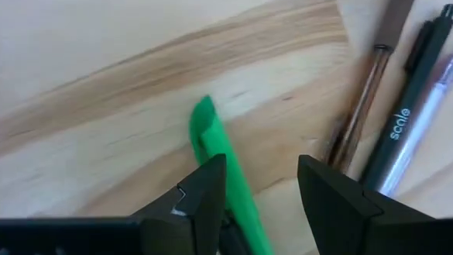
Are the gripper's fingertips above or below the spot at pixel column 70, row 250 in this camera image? above
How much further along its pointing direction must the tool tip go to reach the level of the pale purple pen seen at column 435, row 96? 3.6 centimetres
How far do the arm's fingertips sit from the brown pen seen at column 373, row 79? 7.7 centimetres
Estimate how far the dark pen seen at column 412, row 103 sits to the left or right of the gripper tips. 8.4 centimetres to the right
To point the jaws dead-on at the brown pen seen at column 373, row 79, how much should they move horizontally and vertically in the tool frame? 6.1 centimetres to the right and 3.1 centimetres up
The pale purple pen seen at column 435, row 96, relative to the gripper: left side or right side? right
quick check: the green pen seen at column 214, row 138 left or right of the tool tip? left
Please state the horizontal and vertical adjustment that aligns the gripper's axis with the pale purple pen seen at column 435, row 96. 9.7 centimetres to the right and 2.2 centimetres up
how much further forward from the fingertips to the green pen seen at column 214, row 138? 0.9 centimetres
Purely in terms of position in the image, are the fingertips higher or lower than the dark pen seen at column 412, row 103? lower
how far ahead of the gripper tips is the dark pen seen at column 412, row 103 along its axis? 3.4 centimetres
